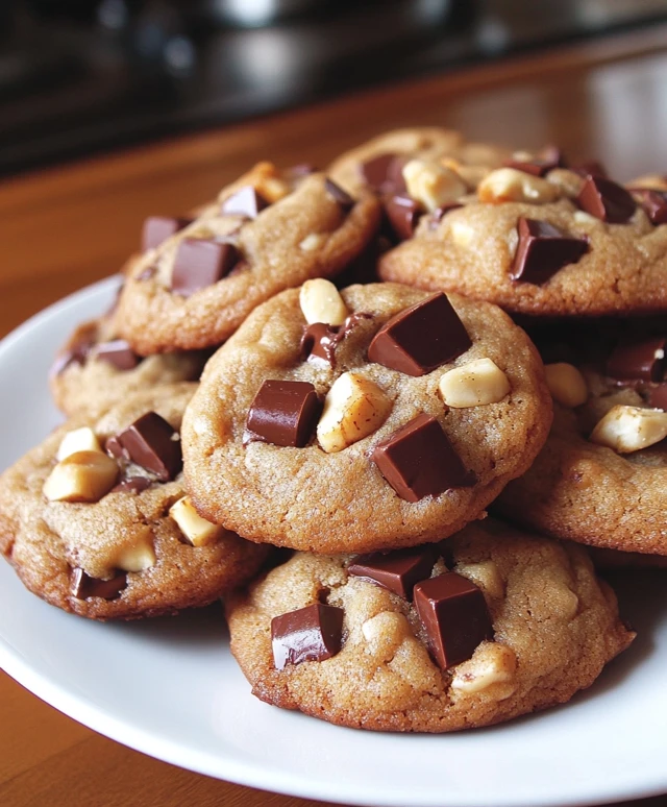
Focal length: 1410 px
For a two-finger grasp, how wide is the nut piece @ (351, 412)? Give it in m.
0.011 meters.
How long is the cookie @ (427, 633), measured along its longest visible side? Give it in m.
0.072 meters.
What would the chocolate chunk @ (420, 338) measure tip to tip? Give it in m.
0.020 meters.
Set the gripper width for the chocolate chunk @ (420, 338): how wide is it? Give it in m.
0.013 meters.
